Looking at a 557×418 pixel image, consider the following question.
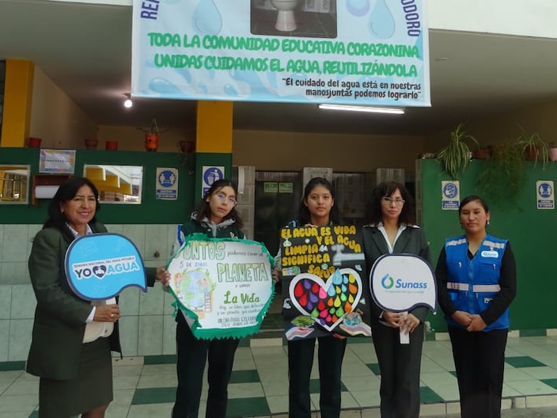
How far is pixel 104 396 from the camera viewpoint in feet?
6.71

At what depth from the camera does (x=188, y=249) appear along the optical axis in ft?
7.07

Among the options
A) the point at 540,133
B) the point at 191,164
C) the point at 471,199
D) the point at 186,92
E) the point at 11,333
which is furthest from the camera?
the point at 540,133

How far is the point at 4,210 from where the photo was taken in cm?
439

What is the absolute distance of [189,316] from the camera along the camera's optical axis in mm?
2106

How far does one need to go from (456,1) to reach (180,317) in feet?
10.1

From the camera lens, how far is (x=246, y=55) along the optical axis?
292 centimetres

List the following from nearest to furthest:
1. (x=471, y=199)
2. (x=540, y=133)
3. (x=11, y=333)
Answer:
(x=471, y=199) < (x=11, y=333) < (x=540, y=133)

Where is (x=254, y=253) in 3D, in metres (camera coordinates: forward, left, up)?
(2.25, 0.12, -0.23)

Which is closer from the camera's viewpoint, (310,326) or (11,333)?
(310,326)

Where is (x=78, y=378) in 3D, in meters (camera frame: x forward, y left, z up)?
(1.95, 0.86, -0.73)

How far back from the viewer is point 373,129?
7.85 meters

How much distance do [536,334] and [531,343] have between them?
32cm

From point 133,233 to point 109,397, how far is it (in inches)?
107

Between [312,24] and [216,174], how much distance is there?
2.05 m

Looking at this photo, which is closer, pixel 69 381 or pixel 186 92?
pixel 69 381

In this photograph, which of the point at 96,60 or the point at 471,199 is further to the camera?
the point at 96,60

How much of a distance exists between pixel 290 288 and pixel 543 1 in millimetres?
3219

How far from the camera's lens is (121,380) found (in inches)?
143

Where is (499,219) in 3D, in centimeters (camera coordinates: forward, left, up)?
(481, -253, -12)

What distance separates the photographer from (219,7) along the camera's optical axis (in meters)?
2.95

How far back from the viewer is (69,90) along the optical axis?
222 inches

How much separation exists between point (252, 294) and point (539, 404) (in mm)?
2474
